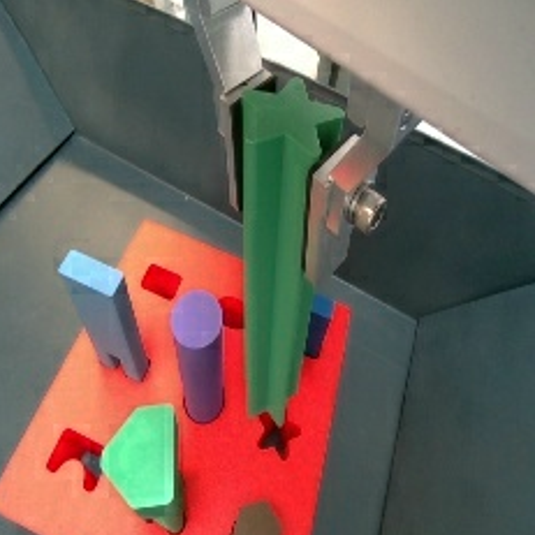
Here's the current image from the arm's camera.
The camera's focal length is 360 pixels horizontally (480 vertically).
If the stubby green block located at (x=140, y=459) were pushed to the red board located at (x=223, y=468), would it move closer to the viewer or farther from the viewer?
Farther.

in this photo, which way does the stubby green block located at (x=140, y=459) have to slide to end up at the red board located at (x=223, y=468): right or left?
Right.

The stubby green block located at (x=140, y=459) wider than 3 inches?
No.

